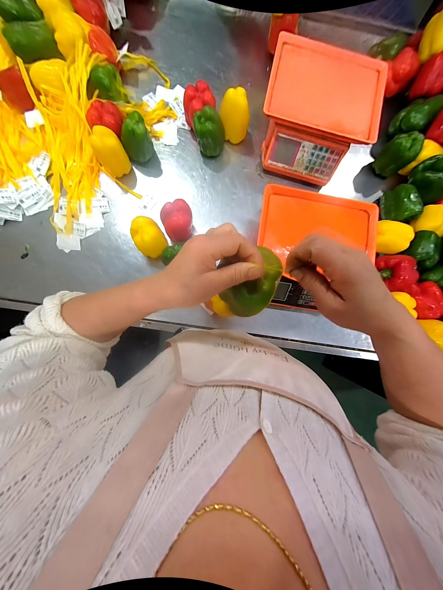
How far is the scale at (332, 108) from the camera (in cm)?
53.2
